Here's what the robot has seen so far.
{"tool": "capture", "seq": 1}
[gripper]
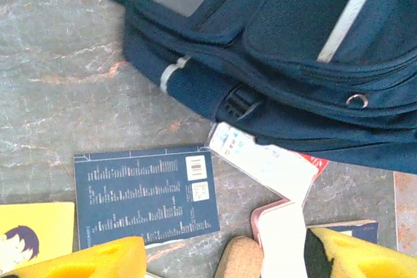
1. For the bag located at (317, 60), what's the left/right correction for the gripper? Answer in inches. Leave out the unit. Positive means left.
-2.6
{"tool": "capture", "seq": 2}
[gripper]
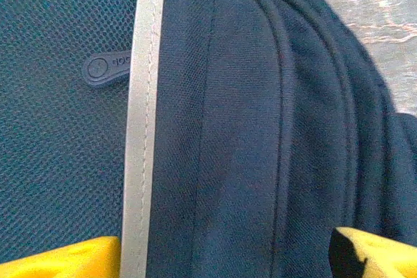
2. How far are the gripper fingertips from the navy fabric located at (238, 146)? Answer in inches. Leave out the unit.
1.4
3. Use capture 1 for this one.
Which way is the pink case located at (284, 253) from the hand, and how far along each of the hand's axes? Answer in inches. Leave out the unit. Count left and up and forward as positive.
-3.8, -11.2, 9.9
